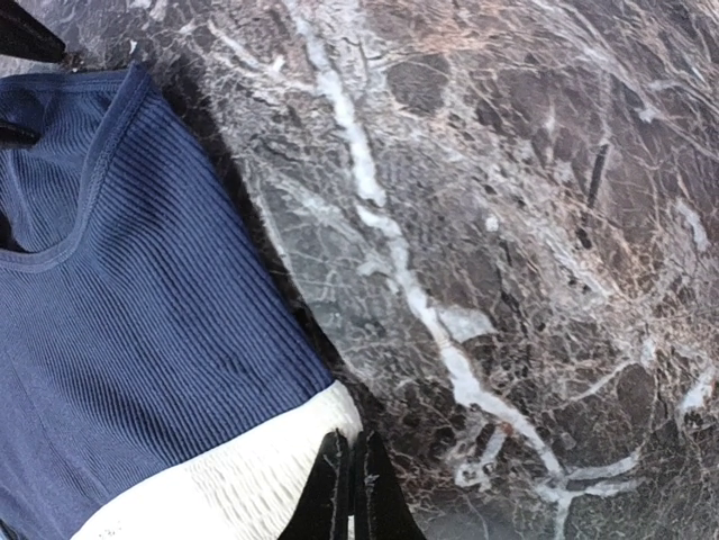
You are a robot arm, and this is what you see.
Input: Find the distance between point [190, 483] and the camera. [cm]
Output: 10.3 cm
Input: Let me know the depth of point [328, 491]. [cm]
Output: 6.9 cm
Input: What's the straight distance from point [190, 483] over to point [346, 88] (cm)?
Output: 12.5 cm
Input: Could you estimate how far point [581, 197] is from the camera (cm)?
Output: 7.9 cm
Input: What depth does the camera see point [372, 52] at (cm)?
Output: 8.8 cm
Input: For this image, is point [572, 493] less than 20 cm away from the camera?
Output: Yes
